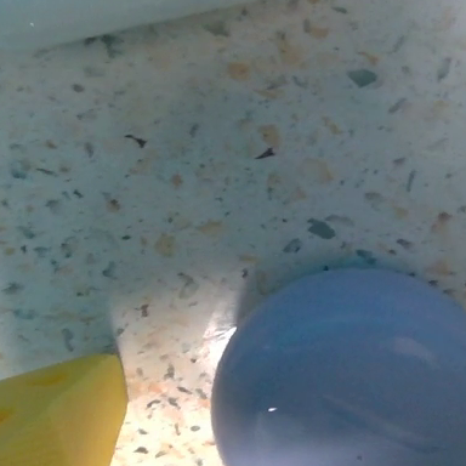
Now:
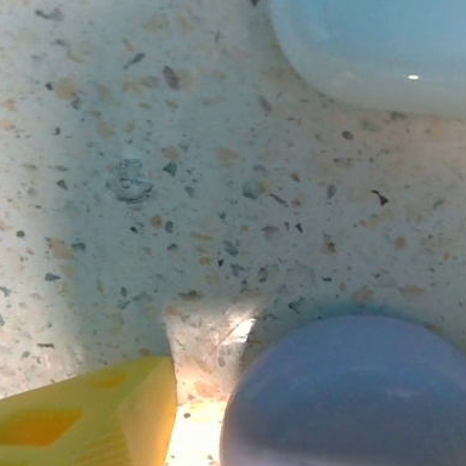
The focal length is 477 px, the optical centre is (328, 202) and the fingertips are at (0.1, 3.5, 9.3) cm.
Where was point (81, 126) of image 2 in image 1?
out of view
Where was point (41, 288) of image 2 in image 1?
out of view
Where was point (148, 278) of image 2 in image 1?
out of view
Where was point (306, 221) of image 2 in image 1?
[81, 185]
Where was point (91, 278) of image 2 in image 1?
out of view
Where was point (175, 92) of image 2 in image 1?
out of view
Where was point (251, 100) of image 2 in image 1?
out of view
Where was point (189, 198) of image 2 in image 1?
out of view
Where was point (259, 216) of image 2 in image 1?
[36, 193]
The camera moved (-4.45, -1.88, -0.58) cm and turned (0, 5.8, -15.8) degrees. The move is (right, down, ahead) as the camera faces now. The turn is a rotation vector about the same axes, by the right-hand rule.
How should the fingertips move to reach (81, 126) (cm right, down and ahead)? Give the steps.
Same point in image 1: out of view, so can't triangulate
Depth by eye ~ 7.8 cm
Right of the camera = (x - centre x) * depth / focal length = (81 - 328) * 7.8 / 477 = -4.0 cm
Down from the camera = (y - centre y) * depth / focal length = (126 - 202) * 7.8 / 477 = -1.2 cm
From the fingertips = (right, down, depth) - fingertips = (-4.0, -1.2, 7.8) - (0.1, 3.5, 9.3) = (-4.1, -4.7, -1.5) cm
Between the fingers? no
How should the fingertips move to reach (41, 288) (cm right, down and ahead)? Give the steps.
Same point in image 1: out of view, so can't triangulate
Depth by eye ~ 8.7 cm
Right of the camera = (x - centre x) * depth / focal length = (41 - 328) * 8.7 / 477 = -5.2 cm
Down from the camera = (y - centre y) * depth / focal length = (288 - 202) * 8.7 / 477 = 1.6 cm
From the fingertips = (right, down, depth) - fingertips = (-5.2, 1.6, 8.7) - (0.1, 3.5, 9.3) = (-5.3, -1.9, -0.6) cm
Between the fingers? no
